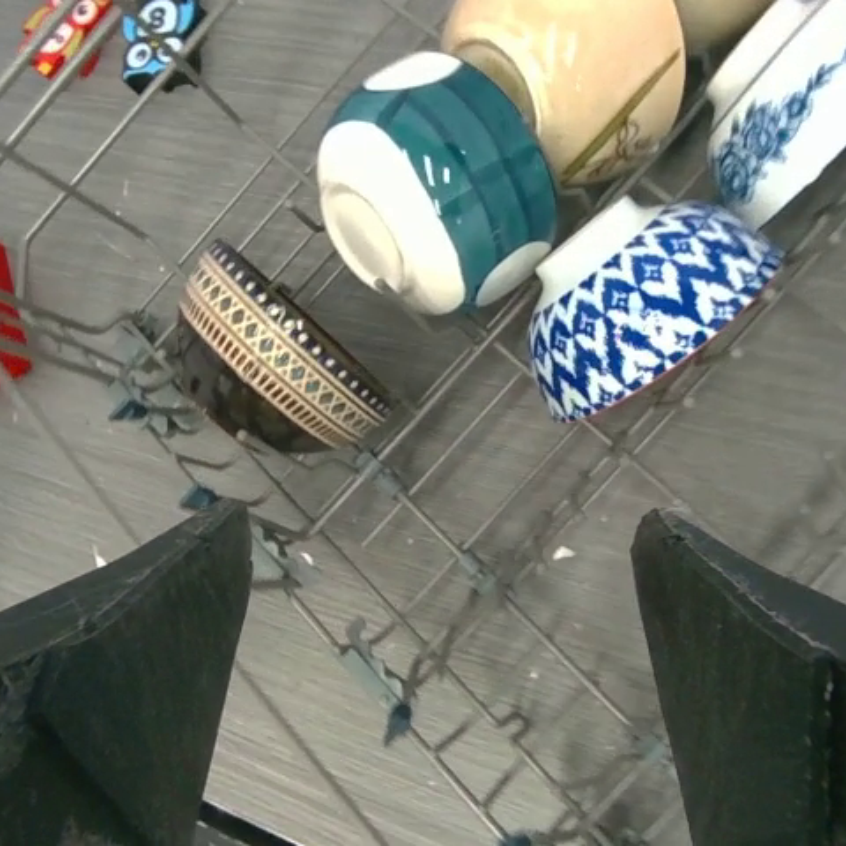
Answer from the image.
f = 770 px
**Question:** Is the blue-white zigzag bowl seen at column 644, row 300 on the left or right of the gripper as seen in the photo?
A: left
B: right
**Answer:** B

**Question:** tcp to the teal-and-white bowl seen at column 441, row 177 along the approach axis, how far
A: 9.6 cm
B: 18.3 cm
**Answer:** B

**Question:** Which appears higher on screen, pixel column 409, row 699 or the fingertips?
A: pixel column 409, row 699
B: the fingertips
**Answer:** B

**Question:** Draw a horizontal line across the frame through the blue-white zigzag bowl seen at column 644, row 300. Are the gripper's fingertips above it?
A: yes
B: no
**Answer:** B

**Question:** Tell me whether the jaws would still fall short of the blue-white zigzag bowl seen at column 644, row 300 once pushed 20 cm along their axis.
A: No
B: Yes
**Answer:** A

